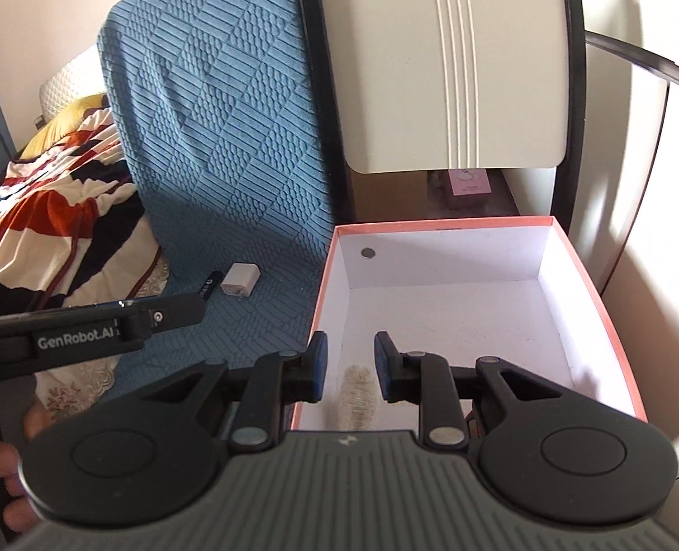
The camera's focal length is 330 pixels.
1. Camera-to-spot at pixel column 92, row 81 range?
1265 millimeters
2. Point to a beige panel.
column 448, row 70
